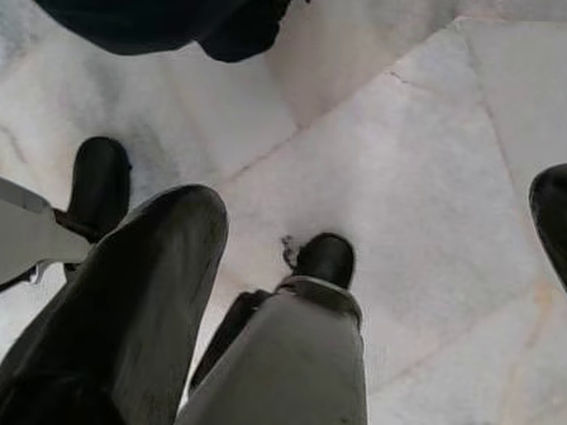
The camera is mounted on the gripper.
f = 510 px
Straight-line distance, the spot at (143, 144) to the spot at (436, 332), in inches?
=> roughly 16.9 in
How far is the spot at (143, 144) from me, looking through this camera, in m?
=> roughly 0.631 m
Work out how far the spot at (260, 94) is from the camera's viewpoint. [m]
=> roughly 0.612 m
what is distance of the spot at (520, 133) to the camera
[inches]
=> roughly 23.4 in
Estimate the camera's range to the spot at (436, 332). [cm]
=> roughly 63.6 cm
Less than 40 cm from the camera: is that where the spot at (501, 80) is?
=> no
